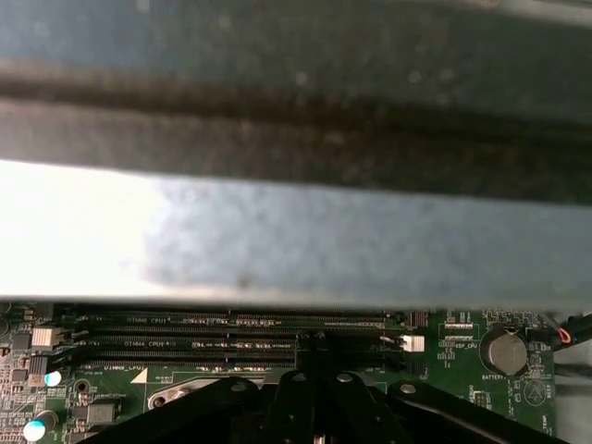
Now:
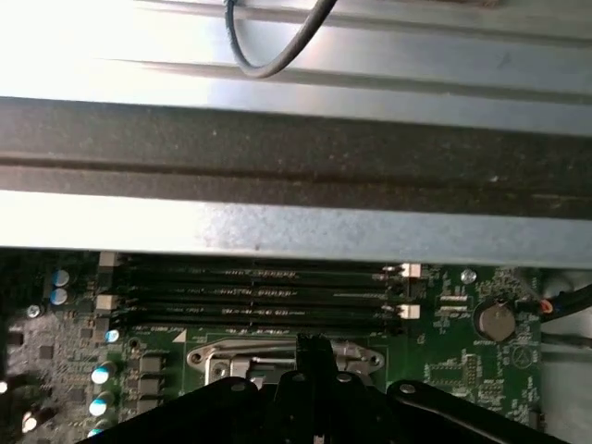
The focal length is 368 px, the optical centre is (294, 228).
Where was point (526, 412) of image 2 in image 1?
out of view
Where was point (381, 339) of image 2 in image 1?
[379, 374]
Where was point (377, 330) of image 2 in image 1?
[375, 365]
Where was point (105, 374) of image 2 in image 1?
[42, 428]
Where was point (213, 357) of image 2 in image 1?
hidden
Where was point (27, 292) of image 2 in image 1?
out of view
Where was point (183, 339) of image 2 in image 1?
[144, 380]
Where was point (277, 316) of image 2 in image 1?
[259, 350]
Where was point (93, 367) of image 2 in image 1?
[27, 419]
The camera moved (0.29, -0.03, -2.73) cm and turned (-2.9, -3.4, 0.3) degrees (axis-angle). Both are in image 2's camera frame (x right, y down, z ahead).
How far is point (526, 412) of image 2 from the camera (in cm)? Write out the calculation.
Same point in image 1: out of view, so can't triangulate
Depth ≈ 20.4 cm
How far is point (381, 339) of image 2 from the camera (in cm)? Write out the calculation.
Same point in image 1: (379, 374)
Lens distortion: small
Without the rotation = (379, 374) rotated by (2.9, 3.4, -0.3) degrees = (401, 354)
Parallax in x = 401 - 381 = 20 px
Pixels from centre = 401 - 294 = 107 px
Depth = (focal length * move right - pixels from centre * move ahead) / parallax = (368 * 0.29 - 107 * (-2.73)) / 20 = (106.72 - (-292.11)) / 20 = 398.83 / 20 = 19.9 cm
